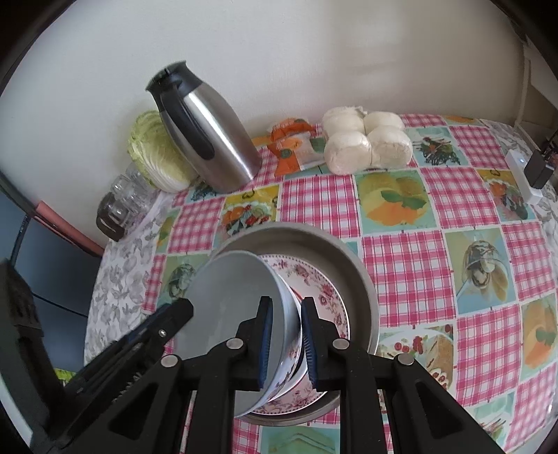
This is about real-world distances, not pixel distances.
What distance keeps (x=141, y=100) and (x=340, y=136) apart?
0.517 metres

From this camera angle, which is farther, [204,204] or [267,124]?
[267,124]

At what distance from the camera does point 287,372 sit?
107 millimetres

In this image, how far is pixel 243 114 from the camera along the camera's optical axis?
0.450 meters

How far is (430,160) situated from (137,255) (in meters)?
0.671

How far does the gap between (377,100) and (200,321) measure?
537mm

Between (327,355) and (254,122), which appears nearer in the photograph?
(327,355)

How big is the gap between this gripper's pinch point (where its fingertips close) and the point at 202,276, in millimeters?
64

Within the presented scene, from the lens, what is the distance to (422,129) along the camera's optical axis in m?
0.329

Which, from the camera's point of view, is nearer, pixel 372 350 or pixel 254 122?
pixel 372 350

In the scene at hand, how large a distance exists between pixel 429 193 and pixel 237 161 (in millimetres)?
336

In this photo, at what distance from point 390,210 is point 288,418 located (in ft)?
0.967

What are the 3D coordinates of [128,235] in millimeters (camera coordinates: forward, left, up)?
(490, 435, 31)

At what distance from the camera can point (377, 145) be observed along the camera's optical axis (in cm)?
27.1

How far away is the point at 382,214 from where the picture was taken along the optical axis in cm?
28.5

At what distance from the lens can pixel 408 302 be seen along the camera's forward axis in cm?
22.4

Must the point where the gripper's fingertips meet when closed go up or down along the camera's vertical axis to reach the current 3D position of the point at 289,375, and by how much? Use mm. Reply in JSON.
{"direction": "down", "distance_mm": 40}

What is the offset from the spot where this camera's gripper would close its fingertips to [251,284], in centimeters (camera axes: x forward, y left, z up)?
(0.7, 2.2, 1.2)

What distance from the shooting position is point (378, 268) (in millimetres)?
257

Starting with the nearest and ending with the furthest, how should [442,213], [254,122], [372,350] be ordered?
[372,350]
[442,213]
[254,122]

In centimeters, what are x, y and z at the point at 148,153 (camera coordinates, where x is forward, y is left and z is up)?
(34.0, 27.2, 18.8)

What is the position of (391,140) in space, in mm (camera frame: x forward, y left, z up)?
(259, -159, 155)

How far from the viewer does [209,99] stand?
10.70 inches

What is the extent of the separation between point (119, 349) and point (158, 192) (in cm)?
49.6

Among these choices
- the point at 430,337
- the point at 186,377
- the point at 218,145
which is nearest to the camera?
the point at 186,377

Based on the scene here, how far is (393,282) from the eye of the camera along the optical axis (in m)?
0.242

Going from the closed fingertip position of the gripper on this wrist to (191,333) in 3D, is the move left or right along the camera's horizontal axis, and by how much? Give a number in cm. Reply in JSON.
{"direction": "left", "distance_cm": 7.1}
